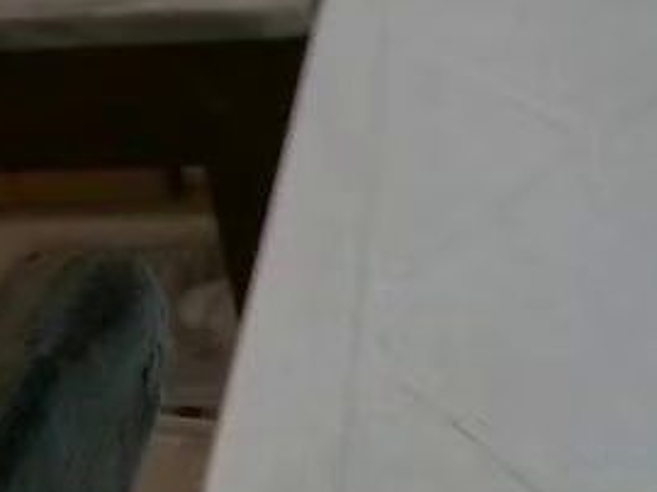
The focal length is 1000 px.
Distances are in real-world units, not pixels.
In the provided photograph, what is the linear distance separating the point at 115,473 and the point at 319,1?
355mm

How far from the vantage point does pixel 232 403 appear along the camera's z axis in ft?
0.717

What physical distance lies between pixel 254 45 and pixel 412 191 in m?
0.165

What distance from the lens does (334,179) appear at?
11.45 inches

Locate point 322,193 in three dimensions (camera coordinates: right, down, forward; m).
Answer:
(-0.001, -0.015, 0.285)

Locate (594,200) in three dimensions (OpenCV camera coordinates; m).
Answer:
(0.072, -0.012, 0.266)

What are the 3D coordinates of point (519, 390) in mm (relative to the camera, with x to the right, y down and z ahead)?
(41, 31, 210)

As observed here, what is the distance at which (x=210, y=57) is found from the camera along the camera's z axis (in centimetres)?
42.8

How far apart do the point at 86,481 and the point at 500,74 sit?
0.278 metres

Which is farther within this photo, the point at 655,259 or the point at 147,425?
the point at 655,259

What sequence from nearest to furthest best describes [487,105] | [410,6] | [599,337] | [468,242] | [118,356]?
[118,356]
[599,337]
[468,242]
[487,105]
[410,6]

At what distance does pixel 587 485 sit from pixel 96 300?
126mm

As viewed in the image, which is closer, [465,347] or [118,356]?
[118,356]

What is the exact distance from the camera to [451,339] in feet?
0.743

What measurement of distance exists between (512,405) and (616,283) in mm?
49

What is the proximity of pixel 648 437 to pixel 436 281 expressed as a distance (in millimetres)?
69

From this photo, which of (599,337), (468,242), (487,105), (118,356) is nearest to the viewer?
(118,356)

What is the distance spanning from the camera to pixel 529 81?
0.328 m

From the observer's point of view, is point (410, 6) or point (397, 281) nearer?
point (397, 281)

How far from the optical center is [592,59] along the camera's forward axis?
1.108 feet

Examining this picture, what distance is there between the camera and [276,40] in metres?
0.417

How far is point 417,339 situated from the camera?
0.228 metres

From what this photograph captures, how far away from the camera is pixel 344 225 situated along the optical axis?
0.887ft
